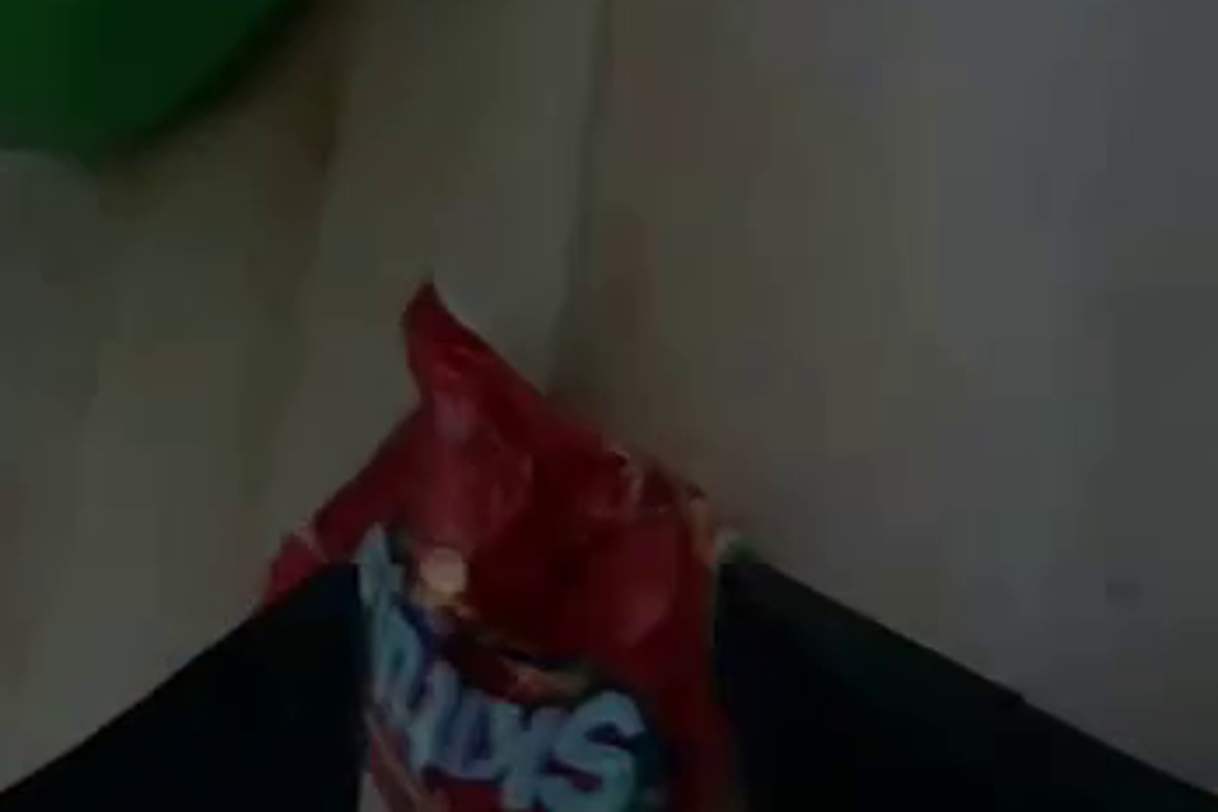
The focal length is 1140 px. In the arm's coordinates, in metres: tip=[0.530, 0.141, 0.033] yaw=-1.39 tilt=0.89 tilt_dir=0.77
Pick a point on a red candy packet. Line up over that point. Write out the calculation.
Red candy packet: at (530, 544)
Spot straight below the gripper: (631, 632)
Gap right in the image ≈ -0.010 m
Gap up in the image ≈ 0.011 m
Image right, in the arm's axes = (cos(yaw), sin(yaw)) = (cos(-1.39), sin(-1.39)) = (0.180, -0.984)
Image up, in the arm's axes = (-sin(yaw), cos(yaw)) = (0.984, 0.180)
Move = gap right × image right + gap up × image up = -0.010 × (0.180, -0.984) + 0.011 × (0.984, 0.180) = (0.009, 0.012) m
Goal = tip + move = (0.530, 0.141) + (0.009, 0.012) = (0.539, 0.153) m
Length of the move = √(0.009² + 0.012²) = 0.015 m
Lined up to begin with (within 0.02 m)? 0.015 < 0.02, so yes
